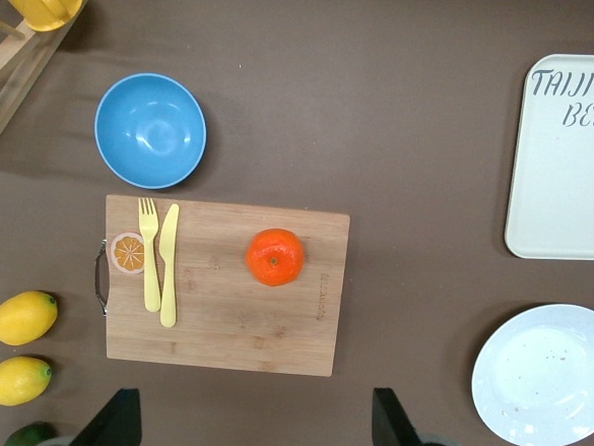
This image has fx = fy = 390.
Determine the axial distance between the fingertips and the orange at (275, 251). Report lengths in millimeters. Still 321 millimeters.
